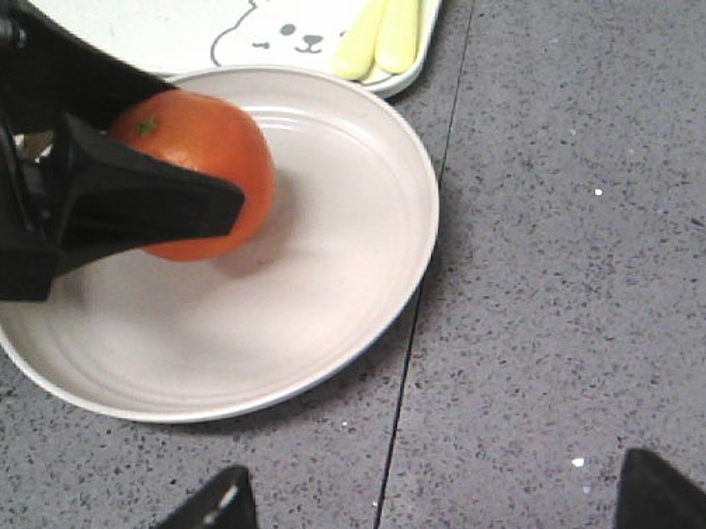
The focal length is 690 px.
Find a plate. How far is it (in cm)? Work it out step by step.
Location: (310, 323)
Endpoints: (102, 413), (377, 100)
Apparent size = √((377 - 102)² + (413 - 100)²) = 417 px
True size ≈ 18.9 cm
Depth = focal length · true size / apparent size = 690 · 18.9 / 417 = 31.3 cm
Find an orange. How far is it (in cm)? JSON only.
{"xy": [212, 160], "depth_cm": 27.8}
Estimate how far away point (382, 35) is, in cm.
39.3
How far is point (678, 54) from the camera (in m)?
0.381
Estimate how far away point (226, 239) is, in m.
0.285
